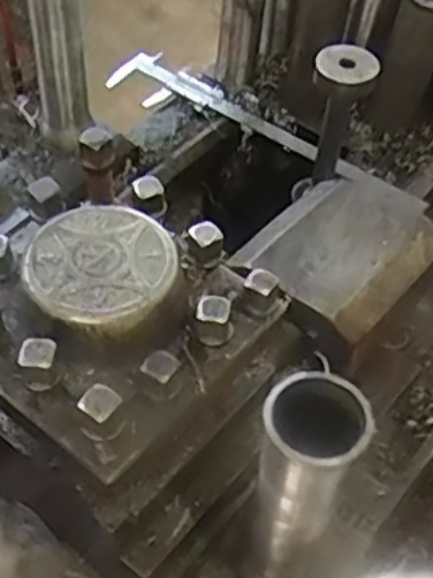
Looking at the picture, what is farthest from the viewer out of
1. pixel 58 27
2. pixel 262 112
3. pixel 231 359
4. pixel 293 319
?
pixel 262 112

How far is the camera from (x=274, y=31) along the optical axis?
35.54 inches

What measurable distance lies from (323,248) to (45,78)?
33.2 centimetres

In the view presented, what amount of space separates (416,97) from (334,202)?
28.7 centimetres

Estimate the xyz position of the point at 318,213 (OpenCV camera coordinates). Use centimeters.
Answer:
(7.9, -5.9, 60.5)

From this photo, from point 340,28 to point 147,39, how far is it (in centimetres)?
174.4

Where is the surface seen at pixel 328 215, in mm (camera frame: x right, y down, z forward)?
(87, -57, 603)

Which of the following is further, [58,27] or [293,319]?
[58,27]

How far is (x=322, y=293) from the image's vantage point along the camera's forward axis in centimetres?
54.7

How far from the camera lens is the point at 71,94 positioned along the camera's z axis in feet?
2.46

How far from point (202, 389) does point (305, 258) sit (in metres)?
0.19

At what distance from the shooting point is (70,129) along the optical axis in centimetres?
77.5

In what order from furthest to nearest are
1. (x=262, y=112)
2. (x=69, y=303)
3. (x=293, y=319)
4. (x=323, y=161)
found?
(x=262, y=112) > (x=323, y=161) > (x=293, y=319) > (x=69, y=303)

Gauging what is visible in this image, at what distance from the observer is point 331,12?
2.575ft

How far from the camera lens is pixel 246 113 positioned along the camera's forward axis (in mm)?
855

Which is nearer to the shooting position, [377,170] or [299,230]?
[299,230]

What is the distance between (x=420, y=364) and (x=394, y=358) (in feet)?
0.07

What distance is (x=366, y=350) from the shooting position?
0.65 meters

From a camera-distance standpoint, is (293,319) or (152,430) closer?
(152,430)

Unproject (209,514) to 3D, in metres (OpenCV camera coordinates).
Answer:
(-0.005, 0.145, 0.484)

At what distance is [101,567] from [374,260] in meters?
0.29

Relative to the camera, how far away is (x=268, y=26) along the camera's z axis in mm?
887

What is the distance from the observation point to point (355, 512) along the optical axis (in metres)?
0.54
